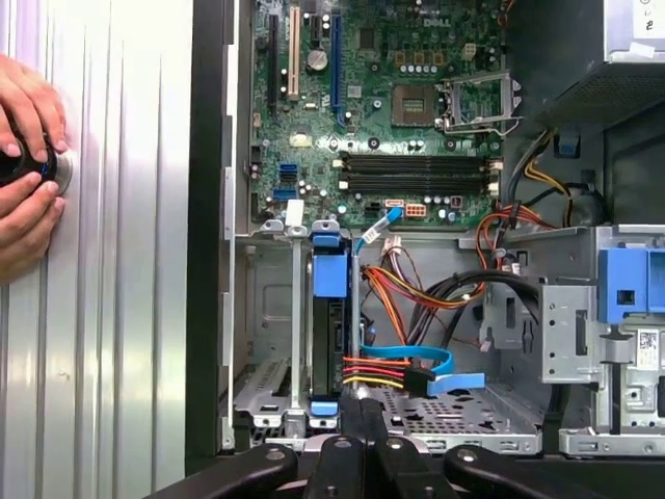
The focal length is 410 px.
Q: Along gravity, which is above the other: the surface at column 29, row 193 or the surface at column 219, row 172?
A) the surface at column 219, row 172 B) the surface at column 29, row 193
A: A
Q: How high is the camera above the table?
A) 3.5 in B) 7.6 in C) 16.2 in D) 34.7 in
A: C
